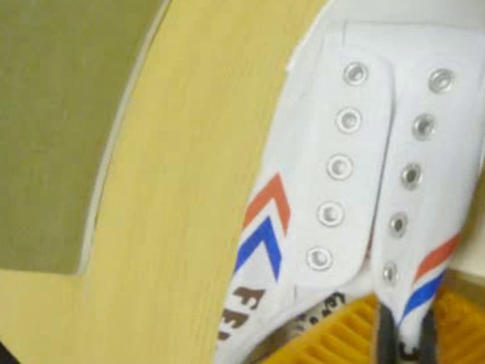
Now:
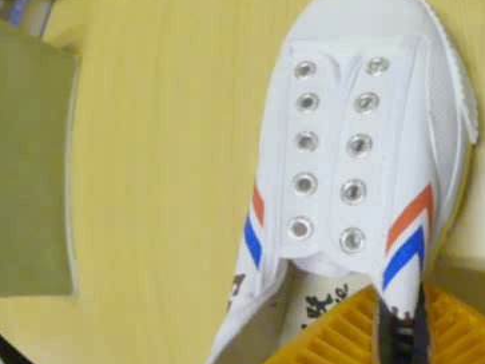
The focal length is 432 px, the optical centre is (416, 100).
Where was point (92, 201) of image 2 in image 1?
[155, 158]
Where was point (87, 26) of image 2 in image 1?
out of view
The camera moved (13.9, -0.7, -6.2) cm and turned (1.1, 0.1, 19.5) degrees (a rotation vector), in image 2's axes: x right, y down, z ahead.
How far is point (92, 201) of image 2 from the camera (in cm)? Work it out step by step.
Match in image 1: (155, 158)
Lens distortion: too large to triangulate
Estimated depth ~ 26.6 cm
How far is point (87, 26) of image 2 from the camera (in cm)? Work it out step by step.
Match in image 1: out of view, so can't triangulate
Estimated depth ~ 33.6 cm
